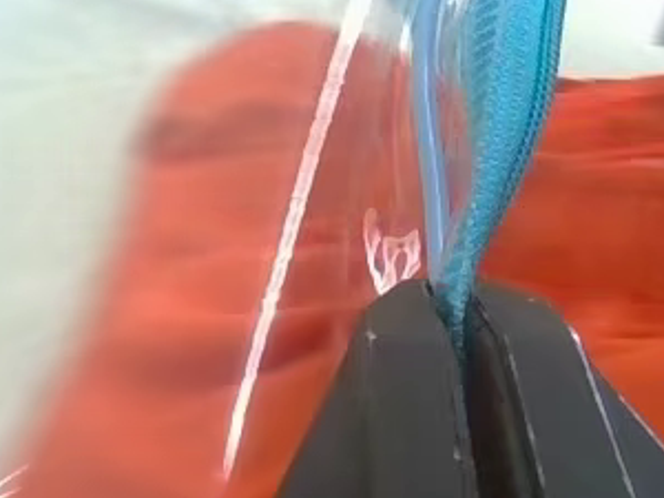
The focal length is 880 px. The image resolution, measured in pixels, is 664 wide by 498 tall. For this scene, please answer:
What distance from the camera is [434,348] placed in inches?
2.90

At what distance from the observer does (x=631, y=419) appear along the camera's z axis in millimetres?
69

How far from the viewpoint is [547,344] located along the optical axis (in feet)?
0.25

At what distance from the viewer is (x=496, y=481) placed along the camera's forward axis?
0.07m

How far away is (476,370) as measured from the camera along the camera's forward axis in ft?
0.25

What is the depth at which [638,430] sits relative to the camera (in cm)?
6.8

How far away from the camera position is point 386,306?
8.2cm

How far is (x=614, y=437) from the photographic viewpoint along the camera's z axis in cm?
6.6

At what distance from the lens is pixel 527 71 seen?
9.8cm
